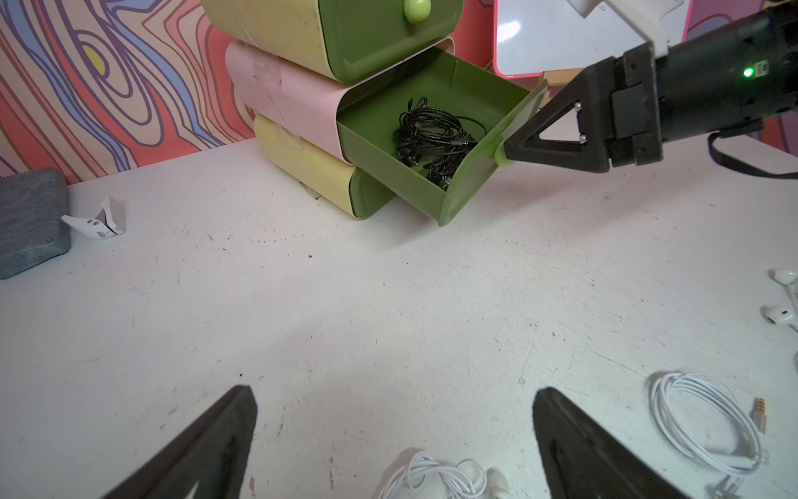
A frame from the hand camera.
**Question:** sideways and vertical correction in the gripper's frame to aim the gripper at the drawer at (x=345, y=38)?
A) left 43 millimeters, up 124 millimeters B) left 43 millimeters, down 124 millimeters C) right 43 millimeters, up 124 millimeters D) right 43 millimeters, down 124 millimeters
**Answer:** A

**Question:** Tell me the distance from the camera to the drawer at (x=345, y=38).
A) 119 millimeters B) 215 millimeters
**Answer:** B

